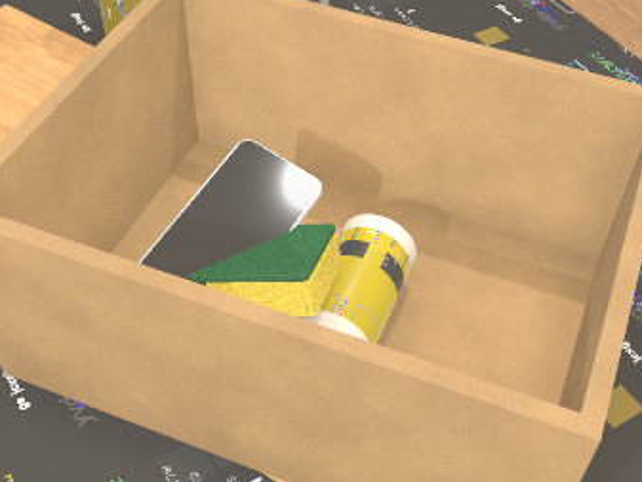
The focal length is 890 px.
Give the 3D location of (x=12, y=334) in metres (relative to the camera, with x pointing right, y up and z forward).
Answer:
(-0.210, -0.064, 0.609)

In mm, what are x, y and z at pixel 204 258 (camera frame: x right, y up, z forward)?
(-81, -12, 621)

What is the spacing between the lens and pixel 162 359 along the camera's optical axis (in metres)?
0.552

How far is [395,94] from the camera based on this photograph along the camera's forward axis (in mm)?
711

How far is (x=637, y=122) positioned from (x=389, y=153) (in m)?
0.205

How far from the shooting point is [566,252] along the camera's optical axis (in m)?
0.750

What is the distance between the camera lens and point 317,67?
0.723 m

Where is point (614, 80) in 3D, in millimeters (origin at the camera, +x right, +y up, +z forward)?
(209, 114, 637)

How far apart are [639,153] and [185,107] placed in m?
0.382

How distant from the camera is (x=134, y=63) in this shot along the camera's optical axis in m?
0.684

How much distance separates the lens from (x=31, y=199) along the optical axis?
23.88 inches

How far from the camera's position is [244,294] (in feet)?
1.983

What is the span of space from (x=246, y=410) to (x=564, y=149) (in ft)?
1.046

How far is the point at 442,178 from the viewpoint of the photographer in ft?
2.466

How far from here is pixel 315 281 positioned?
597 mm
